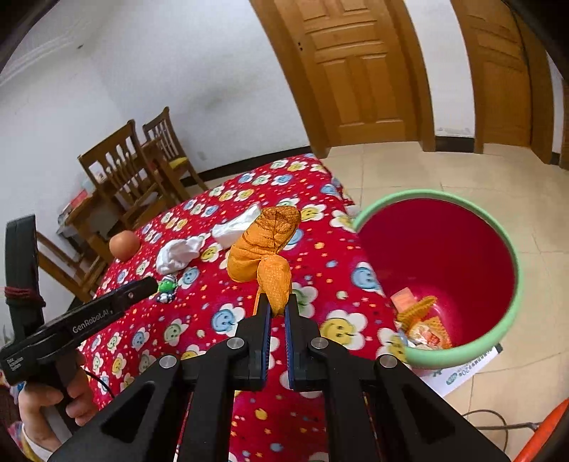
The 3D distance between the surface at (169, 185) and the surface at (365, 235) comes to 1454 mm.
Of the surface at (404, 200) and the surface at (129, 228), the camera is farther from the surface at (129, 228).
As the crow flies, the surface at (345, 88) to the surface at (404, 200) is 1559 mm.
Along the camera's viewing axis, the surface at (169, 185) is 1368 mm out.
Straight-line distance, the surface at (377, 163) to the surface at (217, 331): 1503 mm.
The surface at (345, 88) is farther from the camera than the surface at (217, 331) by 1115 mm.
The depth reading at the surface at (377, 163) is 1345 mm.
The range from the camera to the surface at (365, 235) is 294 mm.
